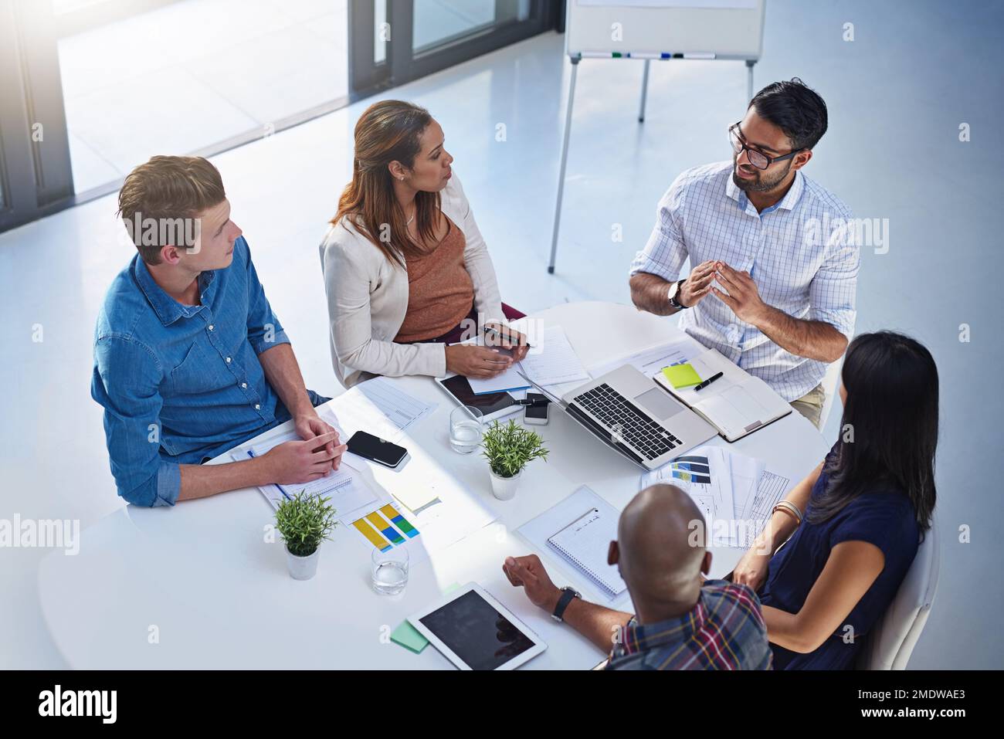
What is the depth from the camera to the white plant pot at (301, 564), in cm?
231.1
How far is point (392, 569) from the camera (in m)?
2.32
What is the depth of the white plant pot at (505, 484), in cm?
254.3
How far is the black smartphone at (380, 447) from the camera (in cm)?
265.4
